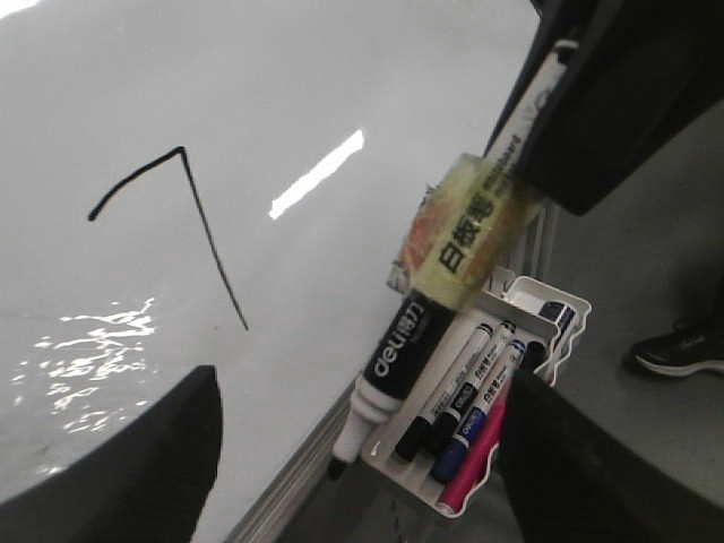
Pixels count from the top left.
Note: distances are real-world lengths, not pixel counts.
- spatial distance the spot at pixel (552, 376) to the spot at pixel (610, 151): 440 millimeters.
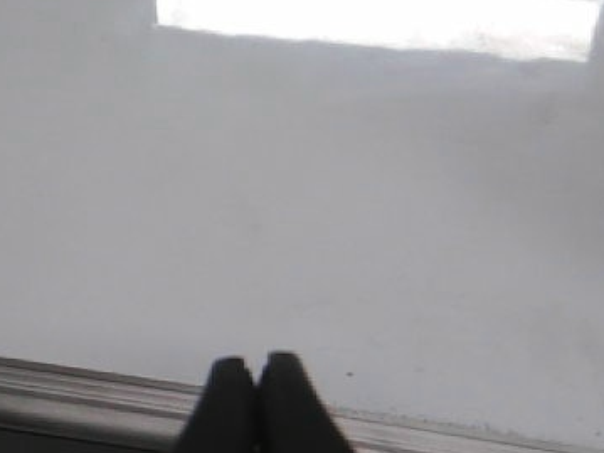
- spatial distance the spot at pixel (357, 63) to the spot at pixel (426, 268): 80 millimeters.
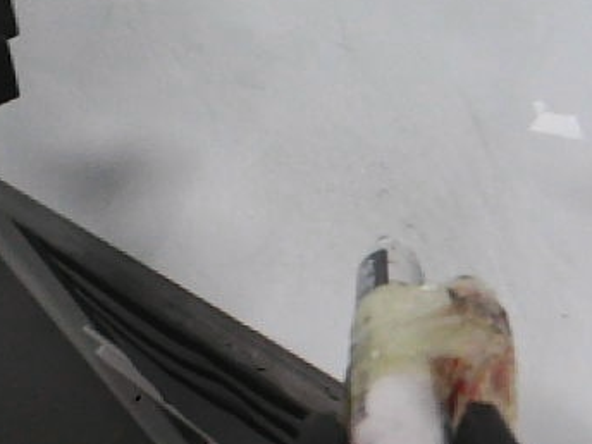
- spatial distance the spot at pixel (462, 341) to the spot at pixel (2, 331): 1129 millimeters.
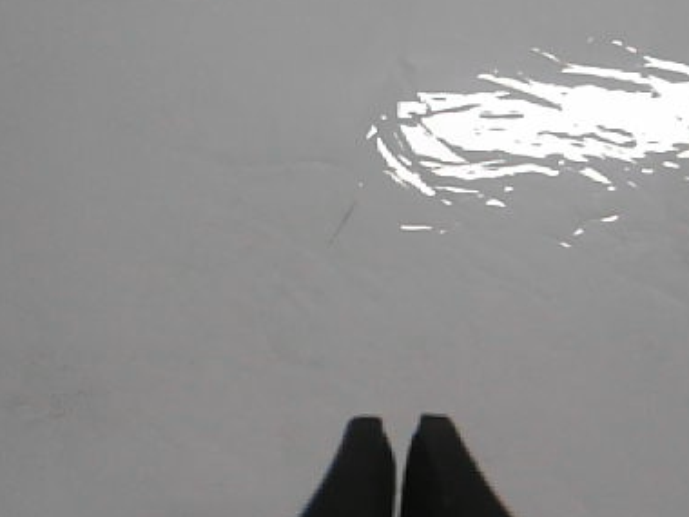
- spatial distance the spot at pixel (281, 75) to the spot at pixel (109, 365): 113 millimeters.
